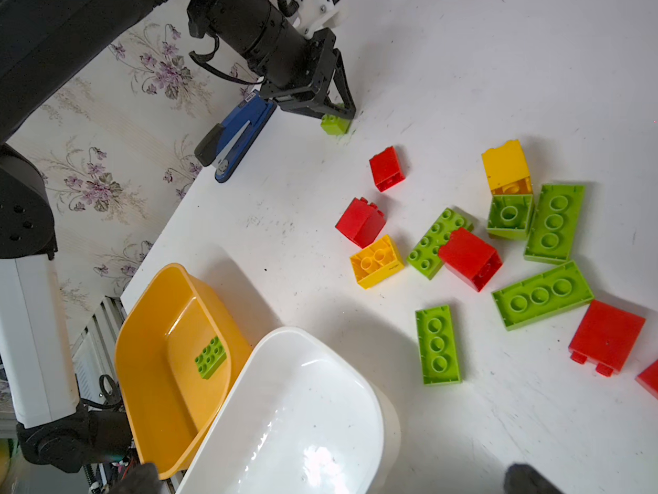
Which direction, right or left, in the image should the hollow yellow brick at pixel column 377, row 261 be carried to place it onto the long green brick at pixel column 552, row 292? right
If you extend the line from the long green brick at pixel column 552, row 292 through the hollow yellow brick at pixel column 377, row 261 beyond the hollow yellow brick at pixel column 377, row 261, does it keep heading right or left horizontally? left
